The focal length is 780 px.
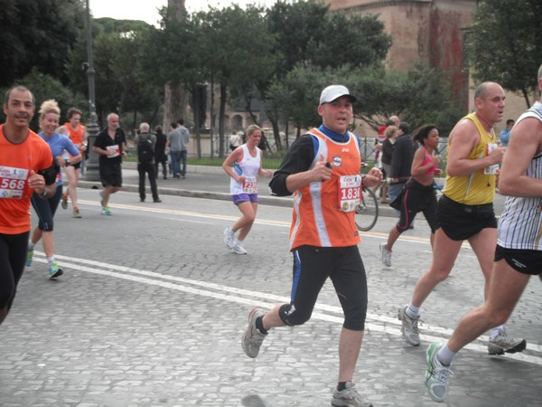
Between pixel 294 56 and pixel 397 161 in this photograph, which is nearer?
pixel 397 161

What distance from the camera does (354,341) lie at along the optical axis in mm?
4473

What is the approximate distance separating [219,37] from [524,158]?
95.0ft

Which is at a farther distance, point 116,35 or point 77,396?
point 116,35

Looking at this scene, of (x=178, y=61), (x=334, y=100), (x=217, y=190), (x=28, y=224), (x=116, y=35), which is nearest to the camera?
(x=334, y=100)

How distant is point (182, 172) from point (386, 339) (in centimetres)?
2148

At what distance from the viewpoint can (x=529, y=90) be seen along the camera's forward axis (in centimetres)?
2864

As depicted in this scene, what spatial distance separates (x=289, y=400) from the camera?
4.57 metres

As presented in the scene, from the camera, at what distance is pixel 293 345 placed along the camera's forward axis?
226 inches

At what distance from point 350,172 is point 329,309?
2.44 m

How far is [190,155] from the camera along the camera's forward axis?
38.9 m

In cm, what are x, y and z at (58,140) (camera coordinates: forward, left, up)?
(938, 254, 75)

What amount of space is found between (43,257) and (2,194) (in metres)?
4.78

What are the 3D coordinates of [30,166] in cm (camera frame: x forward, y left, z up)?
(567, 174, 26)

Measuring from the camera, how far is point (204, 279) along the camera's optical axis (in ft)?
27.7

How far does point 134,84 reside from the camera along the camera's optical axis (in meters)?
53.6

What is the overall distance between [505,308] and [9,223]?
3251 millimetres

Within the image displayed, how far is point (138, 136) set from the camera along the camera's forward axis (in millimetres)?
17953

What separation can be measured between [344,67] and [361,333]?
3404cm

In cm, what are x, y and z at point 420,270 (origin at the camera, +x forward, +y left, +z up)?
(892, -170, -77)

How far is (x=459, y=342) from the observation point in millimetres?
4445

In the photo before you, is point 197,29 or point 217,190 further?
point 197,29

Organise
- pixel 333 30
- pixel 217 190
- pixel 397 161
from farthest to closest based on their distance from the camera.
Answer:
pixel 333 30, pixel 217 190, pixel 397 161
